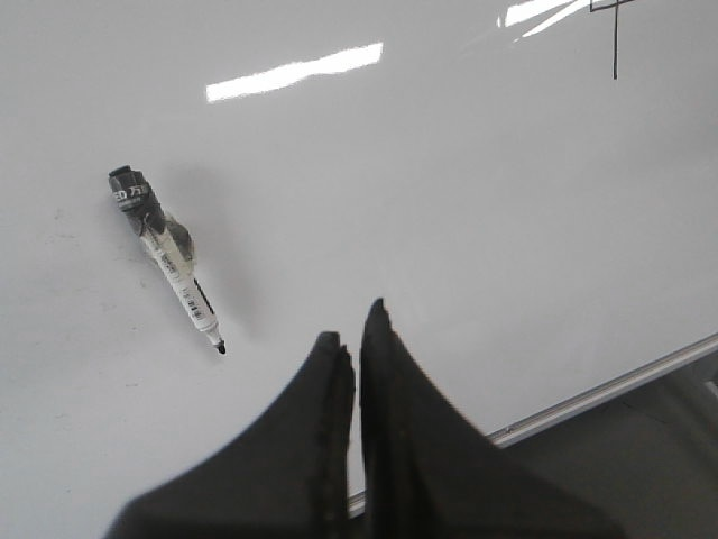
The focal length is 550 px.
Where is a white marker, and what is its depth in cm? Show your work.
Location: (165, 238)
Opposite edges: (120, 168), (216, 318)
Size in the image = √((216 - 120)² + (318 - 168)²) = 178 px
Physical size ≈ 11.3 cm
Depth = focal length · physical size / size in the image = 550 · 11.3 / 178 = 34.9 cm
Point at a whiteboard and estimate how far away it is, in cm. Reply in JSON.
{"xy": [472, 176], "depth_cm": 42.0}
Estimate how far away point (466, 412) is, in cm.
46.4
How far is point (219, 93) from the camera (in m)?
0.355
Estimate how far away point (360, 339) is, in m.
0.421
